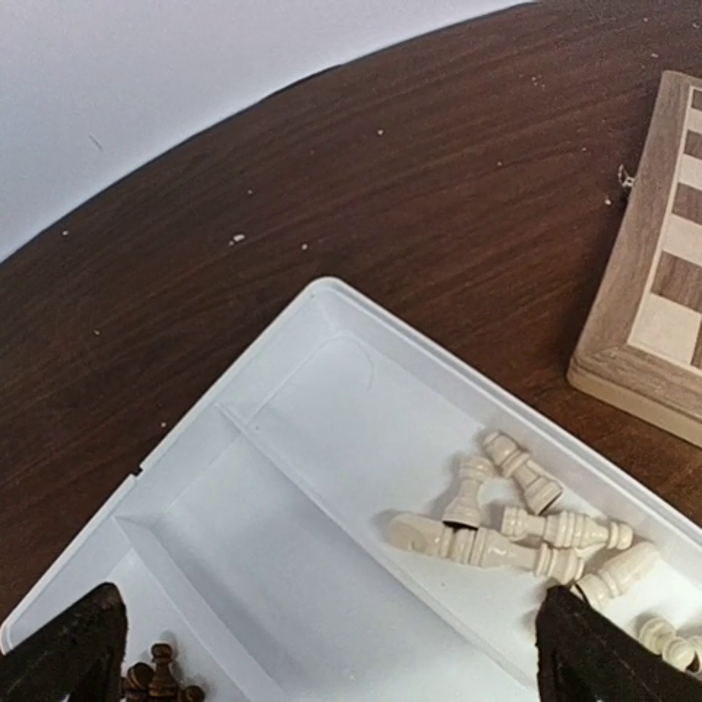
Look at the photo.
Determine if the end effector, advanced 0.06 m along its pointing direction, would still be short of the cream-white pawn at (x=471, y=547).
Yes
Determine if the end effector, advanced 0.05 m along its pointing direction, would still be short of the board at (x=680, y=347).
Yes
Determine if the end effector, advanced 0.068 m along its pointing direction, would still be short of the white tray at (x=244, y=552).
Yes
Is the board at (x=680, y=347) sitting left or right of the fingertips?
Right
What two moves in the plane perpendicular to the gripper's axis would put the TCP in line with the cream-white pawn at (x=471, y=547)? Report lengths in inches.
Right by 2.3 in, then down by 2.3 in
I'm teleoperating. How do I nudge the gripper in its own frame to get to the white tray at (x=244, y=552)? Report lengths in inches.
Left by 1.7 in, then down by 3.7 in, then forward by 4.3 in
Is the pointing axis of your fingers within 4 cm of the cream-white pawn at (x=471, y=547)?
No
